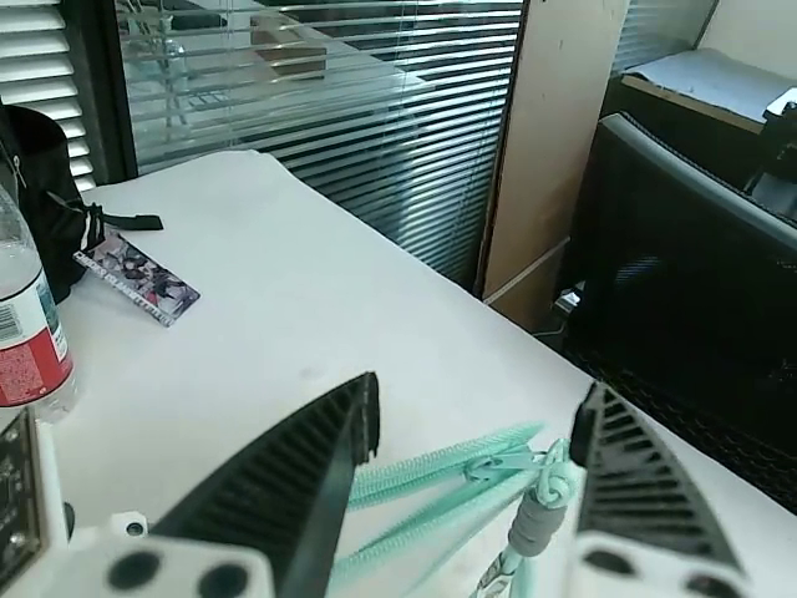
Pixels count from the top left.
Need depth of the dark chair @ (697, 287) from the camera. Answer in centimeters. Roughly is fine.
I'd say 52 cm.
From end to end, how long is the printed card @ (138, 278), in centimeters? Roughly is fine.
Roughly 10 cm at its longest.
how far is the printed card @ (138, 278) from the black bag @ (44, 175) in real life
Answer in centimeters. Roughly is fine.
11 cm
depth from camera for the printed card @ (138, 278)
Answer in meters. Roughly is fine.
Approximately 0.51 m.
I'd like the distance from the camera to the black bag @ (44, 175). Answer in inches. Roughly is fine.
Looks like 17 in.
